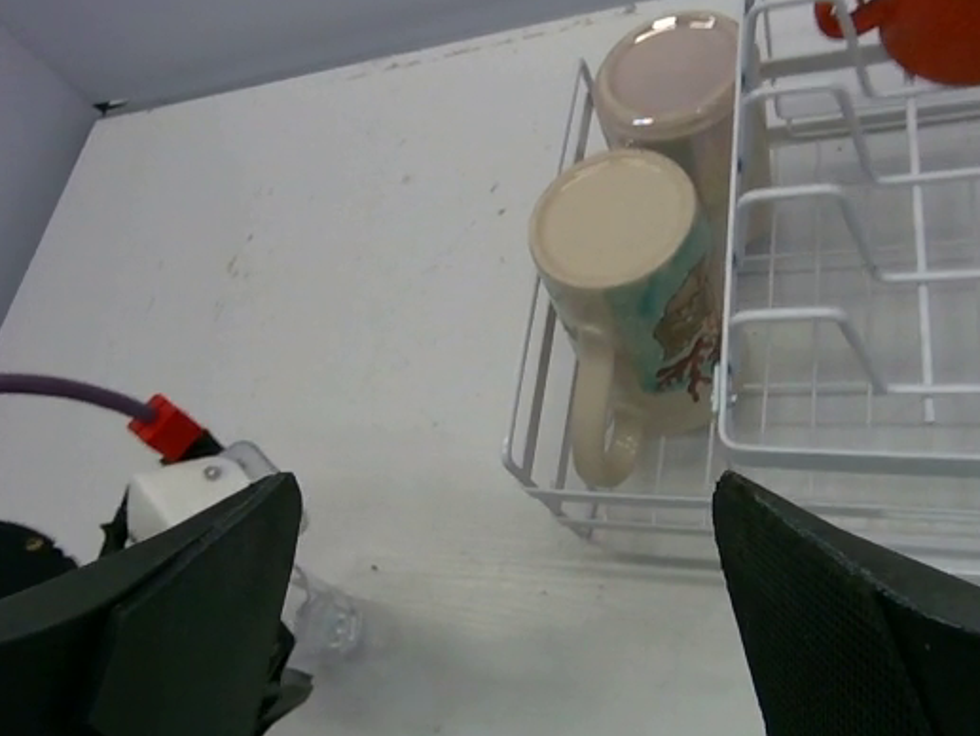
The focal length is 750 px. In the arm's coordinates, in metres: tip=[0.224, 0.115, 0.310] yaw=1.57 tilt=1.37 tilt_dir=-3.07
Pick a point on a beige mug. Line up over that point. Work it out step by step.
Beige mug: pixel (630, 264)
Spot straight below the gripper: (714, 664)
Offset right in the picture ≈ 0.009 m, ignoring height (the point only appears left of the landing spot because of the viewpoint)
Offset up in the picture ≈ 0.132 m
Picture right, in the arm's axes = (cos(yaw), sin(yaw)) = (cos(1.57), sin(1.57)) = (0.001, 1.000)
Picture up, in the arm's axes = (-sin(yaw), cos(yaw)) = (-1.000, 0.001)
Move = offset right × picture right + offset up × picture up = 0.009 × (0.001, 1.000) + 0.132 × (-1.000, 0.001) = (-0.132, 0.009) m
Target = tip + move = (0.224, 0.115) + (-0.132, 0.009) = (0.092, 0.124) m
Distance to move = √((-0.132)² + 0.009²) = 0.132 m
Already lined up (within 0.02 m)? 0.132 ≥ 0.02, so no
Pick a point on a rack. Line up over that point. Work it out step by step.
Rack: pixel (937, 321)
Spot straight below the gripper: (714, 664)
Offset right in the picture ≈ 0.151 m
Offset up in the picture ≈ 0.180 m
Picture right, in the arm's axes = (cos(yaw), sin(yaw)) = (cos(1.57), sin(1.57)) = (0.001, 1.000)
Picture up, in the arm's axes = (-sin(yaw), cos(yaw)) = (-1.000, 0.001)
Move = offset right × picture right + offset up × picture up = 0.151 × (0.001, 1.000) + 0.180 × (-1.000, 0.001) = (-0.180, 0.151) m
Target = tip + move = (0.224, 0.115) + (-0.180, 0.151) = (0.044, 0.266) m
Distance to move = √((-0.180)² + 0.151²) = 0.235 m
Already lined up (within 0.02 m)? 0.235 ≥ 0.02, so no
